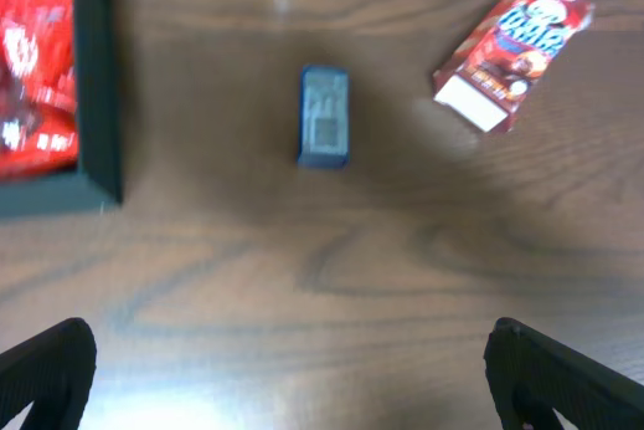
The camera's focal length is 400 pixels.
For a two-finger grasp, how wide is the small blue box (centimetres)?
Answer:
3.8 cm
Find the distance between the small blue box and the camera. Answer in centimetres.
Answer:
32.3 cm
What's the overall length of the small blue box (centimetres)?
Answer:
8.0 cm
